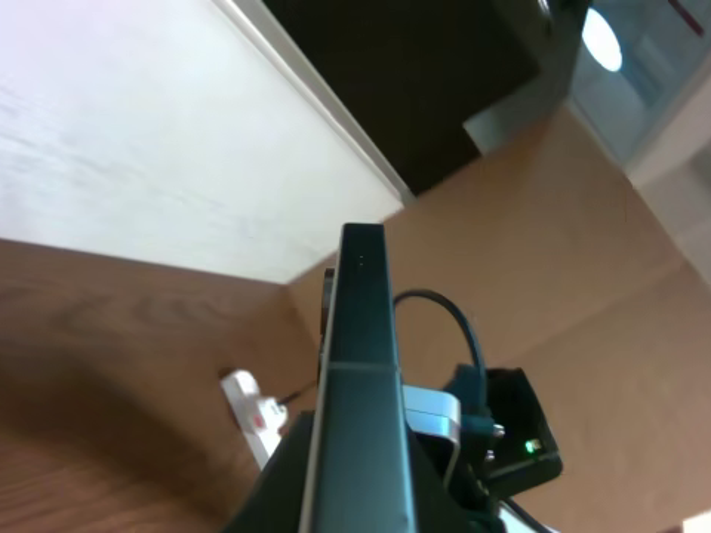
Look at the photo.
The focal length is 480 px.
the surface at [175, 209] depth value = 66 cm
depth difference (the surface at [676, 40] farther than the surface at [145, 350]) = 190 cm
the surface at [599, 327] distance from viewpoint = 93 cm
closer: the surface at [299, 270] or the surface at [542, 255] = the surface at [542, 255]
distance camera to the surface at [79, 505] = 44 cm
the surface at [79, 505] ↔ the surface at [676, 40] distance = 320 cm
